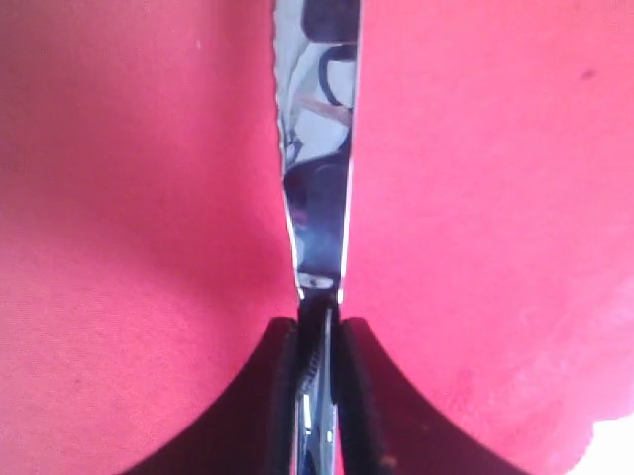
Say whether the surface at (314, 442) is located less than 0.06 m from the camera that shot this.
no

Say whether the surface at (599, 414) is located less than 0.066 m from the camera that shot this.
no

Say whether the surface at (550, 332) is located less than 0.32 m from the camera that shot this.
yes

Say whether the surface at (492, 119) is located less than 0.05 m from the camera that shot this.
no

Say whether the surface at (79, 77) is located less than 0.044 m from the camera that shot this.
no

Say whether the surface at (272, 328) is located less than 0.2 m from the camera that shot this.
yes

